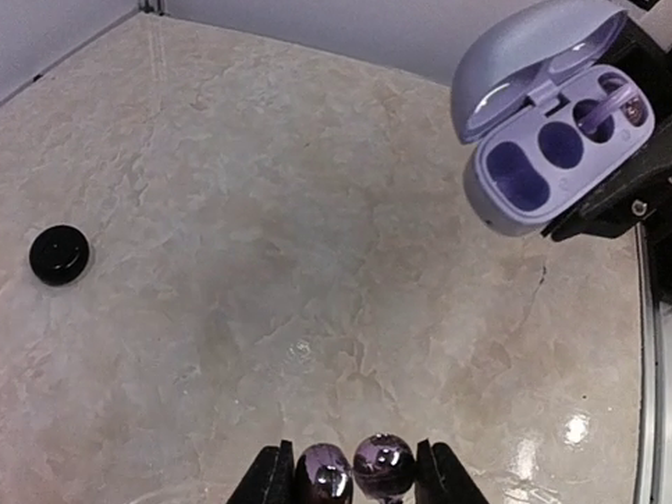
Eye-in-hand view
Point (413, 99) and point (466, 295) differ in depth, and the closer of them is point (466, 295).
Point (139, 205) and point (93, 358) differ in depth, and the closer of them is point (93, 358).
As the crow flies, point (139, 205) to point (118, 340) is 13 cm.
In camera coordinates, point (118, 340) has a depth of 31 cm.
